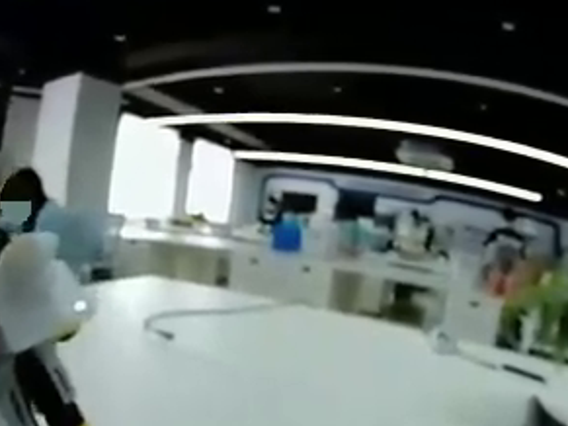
Between pixel column 233, row 399 and pixel column 241, row 45, the object deeper in the scene is pixel column 241, row 45.
From the camera's viewpoint, the closer of pixel column 41, row 90 and pixel column 465, row 286 is pixel column 465, row 286.
Between pixel column 276, row 307 and pixel column 477, row 290, the one that comes first in depth is pixel column 276, row 307.
The distance of pixel column 241, row 45 from pixel column 276, row 307 is about 2.70 meters.
Pixel column 299, row 245 is at a depth of 3.50 meters.
Going straight from pixel column 465, row 286 to pixel column 477, row 290 covers 0.09 meters.
